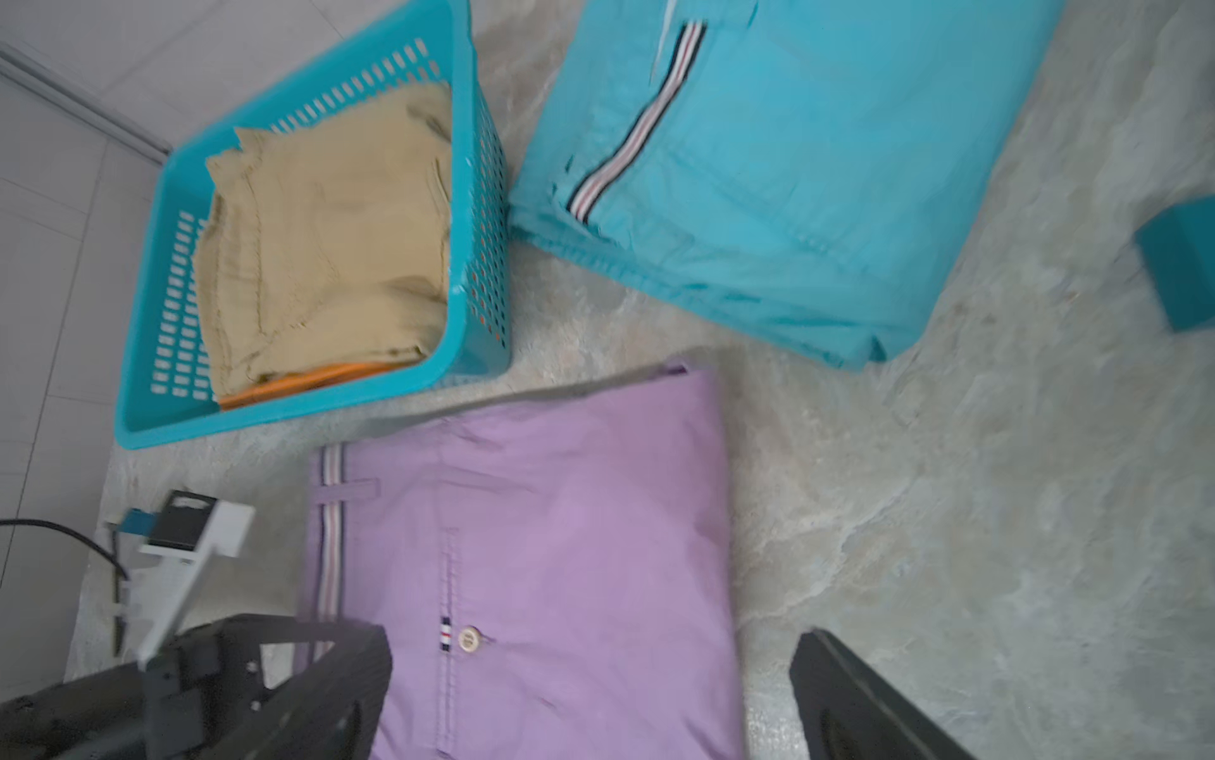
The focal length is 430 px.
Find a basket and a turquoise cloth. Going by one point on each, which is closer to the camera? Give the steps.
Basket: pixel (415, 45), depth ≈ 31.3 cm
Turquoise cloth: pixel (791, 209), depth ≈ 23.3 cm
Compare the depths: 23.3 < 31.3
Closer to the camera: turquoise cloth
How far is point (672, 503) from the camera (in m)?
0.24
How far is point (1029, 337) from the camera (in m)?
0.21
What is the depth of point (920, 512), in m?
0.22
